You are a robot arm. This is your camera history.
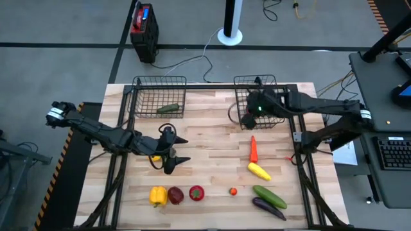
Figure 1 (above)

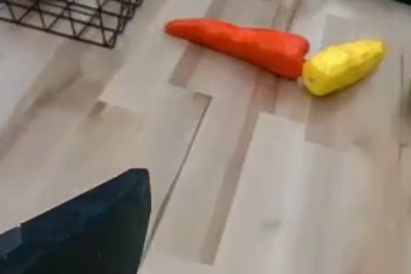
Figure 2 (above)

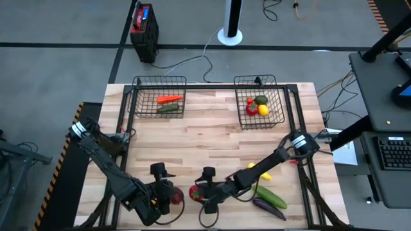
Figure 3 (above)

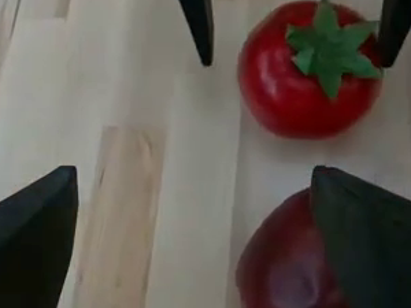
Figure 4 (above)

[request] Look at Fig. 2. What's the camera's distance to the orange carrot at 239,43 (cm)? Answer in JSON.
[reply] {"result_cm": 44.7}
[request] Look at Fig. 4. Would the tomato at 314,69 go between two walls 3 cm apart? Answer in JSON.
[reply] {"result": false}
